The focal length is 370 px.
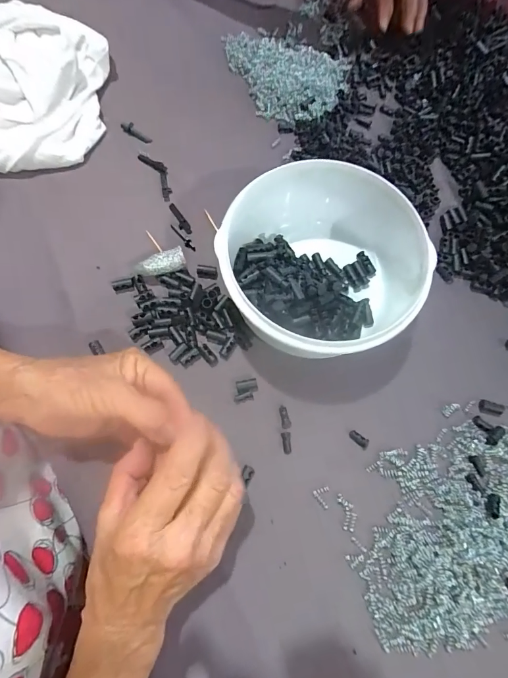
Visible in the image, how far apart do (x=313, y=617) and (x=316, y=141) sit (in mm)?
433

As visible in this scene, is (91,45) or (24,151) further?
(91,45)

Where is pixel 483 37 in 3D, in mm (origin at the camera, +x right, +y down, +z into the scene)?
(249, -327, 400)

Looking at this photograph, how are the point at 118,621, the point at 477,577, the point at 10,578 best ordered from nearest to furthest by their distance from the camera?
the point at 118,621 < the point at 10,578 < the point at 477,577

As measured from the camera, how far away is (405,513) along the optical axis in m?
0.30

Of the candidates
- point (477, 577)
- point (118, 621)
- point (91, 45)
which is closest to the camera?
point (118, 621)

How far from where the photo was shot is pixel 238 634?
27.1 centimetres

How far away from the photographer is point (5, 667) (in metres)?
0.21

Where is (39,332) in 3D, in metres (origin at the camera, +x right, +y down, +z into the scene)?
(-0.195, -0.006, 0.335)

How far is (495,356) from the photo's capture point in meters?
0.34

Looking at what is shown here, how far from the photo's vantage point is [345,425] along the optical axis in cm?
31.9

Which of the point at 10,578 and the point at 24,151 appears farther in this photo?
the point at 24,151

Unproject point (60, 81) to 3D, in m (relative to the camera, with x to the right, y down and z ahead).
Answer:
(-0.195, -0.259, 0.371)

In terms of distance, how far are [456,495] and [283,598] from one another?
0.16m

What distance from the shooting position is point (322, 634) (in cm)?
27.5

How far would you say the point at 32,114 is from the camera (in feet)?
1.22

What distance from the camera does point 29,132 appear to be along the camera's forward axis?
37.0 cm

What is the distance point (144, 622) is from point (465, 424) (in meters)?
0.28

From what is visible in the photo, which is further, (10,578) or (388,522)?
(388,522)

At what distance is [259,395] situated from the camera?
324mm

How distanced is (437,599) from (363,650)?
0.217ft

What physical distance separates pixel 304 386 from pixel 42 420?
0.21 m

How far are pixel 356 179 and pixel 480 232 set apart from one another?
0.15 m
